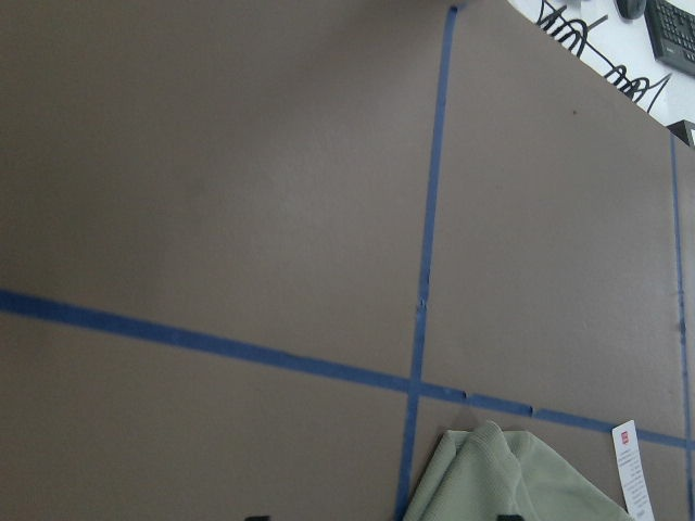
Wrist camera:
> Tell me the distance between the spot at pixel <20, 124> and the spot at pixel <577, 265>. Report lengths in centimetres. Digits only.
44.8
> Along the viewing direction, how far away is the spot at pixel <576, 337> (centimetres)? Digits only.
45.5
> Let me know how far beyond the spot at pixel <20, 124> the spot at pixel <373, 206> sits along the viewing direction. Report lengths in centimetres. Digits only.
11.3
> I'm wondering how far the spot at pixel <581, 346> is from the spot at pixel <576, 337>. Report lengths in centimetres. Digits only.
1.1
